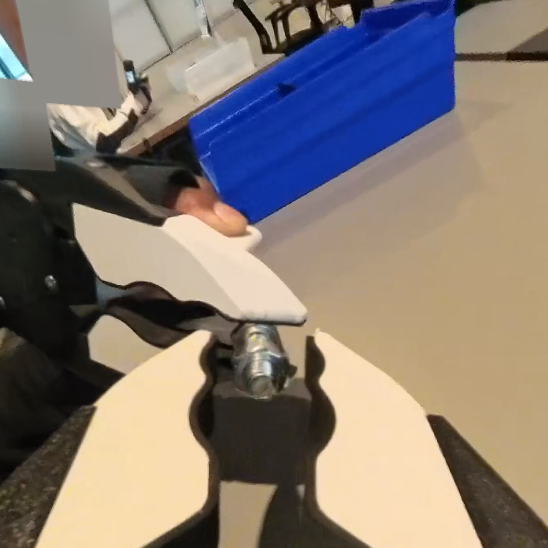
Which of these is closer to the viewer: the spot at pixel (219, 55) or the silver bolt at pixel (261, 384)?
Going with the silver bolt at pixel (261, 384).
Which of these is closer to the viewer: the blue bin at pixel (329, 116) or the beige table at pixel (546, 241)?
Going with the beige table.
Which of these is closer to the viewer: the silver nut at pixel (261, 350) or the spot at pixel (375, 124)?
Going with the silver nut at pixel (261, 350).
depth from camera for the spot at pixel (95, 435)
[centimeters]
Roughly 7.7 cm.
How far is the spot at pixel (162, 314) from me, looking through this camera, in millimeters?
Maybe 187 mm.
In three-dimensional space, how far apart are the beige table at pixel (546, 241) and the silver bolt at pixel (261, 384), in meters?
Around 0.256 m, point to point.
